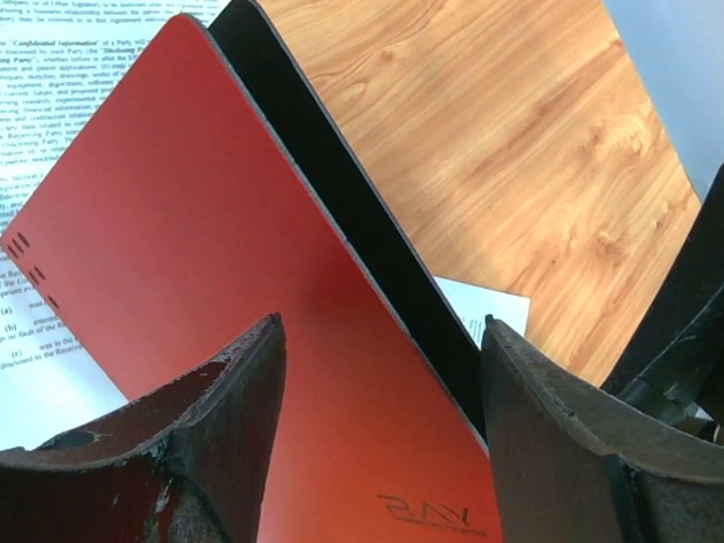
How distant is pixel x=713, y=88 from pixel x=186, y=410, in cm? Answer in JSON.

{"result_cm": 65.9}

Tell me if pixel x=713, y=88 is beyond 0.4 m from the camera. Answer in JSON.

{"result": true}

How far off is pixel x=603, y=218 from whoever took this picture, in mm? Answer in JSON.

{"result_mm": 528}

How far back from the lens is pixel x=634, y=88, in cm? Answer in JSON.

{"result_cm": 56.5}

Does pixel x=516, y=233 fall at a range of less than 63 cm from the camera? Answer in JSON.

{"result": true}

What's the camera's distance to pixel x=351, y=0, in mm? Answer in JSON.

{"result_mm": 404}

